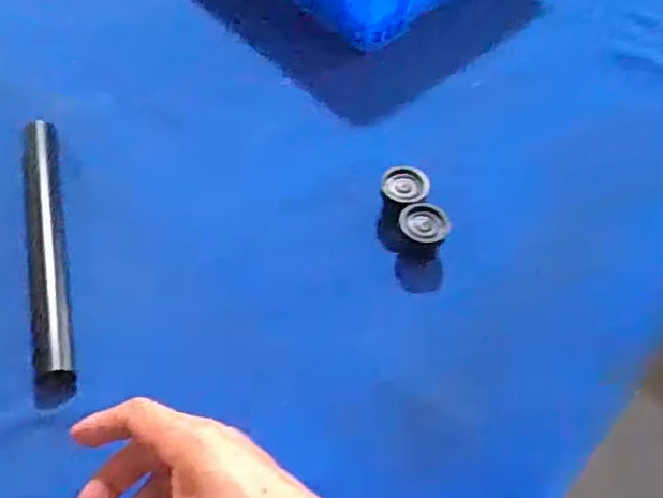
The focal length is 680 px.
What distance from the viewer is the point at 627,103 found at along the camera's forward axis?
1.993 ft

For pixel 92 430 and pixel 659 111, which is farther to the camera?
pixel 659 111

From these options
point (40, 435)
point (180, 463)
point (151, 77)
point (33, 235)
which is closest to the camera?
point (180, 463)

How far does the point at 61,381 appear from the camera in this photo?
443 mm

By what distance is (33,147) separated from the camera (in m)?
0.528

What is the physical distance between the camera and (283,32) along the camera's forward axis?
0.644 meters

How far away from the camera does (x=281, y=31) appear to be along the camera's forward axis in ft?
2.114

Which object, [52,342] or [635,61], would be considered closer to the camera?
[52,342]

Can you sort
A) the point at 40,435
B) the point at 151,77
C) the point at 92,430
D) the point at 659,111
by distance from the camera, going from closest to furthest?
the point at 92,430, the point at 40,435, the point at 659,111, the point at 151,77

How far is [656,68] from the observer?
588 mm

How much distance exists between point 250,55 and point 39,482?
41.3 cm

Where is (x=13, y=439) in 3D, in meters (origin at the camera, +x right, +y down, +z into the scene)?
(-0.198, 0.118, 0.425)

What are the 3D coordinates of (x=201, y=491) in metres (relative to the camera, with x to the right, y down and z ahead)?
(-0.059, 0.110, 0.312)

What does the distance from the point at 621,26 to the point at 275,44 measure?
12.35 inches

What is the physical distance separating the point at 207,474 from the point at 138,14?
0.491 meters

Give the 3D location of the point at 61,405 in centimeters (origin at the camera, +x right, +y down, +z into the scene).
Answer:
(-17.6, 10.2, 44.6)

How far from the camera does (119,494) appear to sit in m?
0.367

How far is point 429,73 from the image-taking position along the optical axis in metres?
0.628

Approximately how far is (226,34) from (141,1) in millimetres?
92

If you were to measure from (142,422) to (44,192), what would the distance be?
0.788 ft

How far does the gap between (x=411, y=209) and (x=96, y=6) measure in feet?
1.277

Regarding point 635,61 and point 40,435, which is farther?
point 635,61

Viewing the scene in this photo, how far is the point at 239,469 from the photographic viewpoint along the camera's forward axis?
0.315 metres
